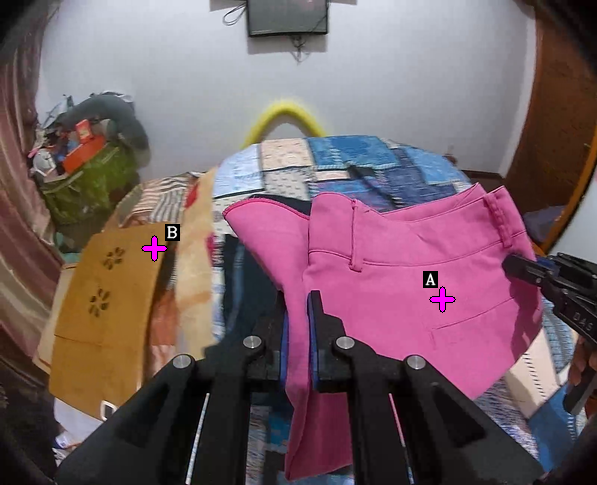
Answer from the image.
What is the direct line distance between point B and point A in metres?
0.580
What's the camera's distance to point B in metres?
0.487
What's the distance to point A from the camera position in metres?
0.136
